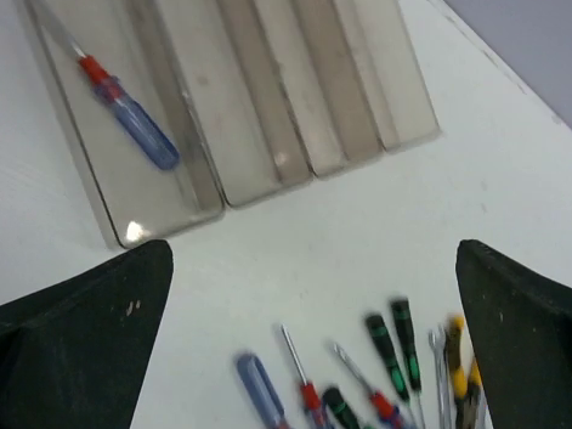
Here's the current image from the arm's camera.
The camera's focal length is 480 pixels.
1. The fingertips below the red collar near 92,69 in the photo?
yep
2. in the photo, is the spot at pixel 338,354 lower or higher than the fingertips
lower
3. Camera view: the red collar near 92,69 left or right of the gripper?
left
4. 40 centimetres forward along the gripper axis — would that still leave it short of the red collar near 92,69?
nope
